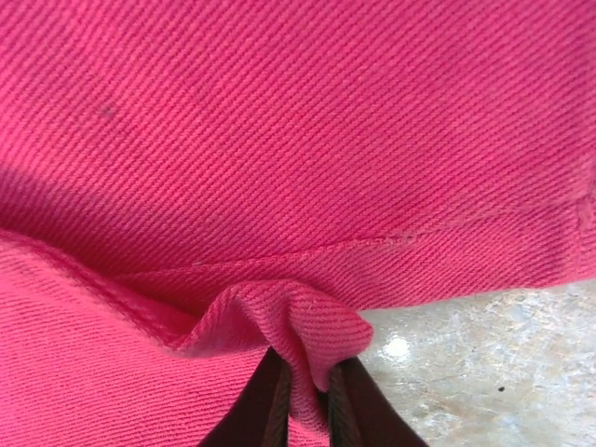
Input: which one is more distant point (154,425) or point (433,61)
Output: point (154,425)
Input: From the camera's viewpoint, is point (77,308) closer in than point (204,115)? Write 1 for yes and 0 for no.
Output: 0
Input: Along the viewing direction, how far away is point (339,228) in centimeters?
Output: about 7.9cm
Input: which is nearer, point (362,19) or point (193,318)
Output: point (362,19)
Input: Can you estimate how far point (154,425) is from point (339,228) in centimeters?
Output: about 8.5cm
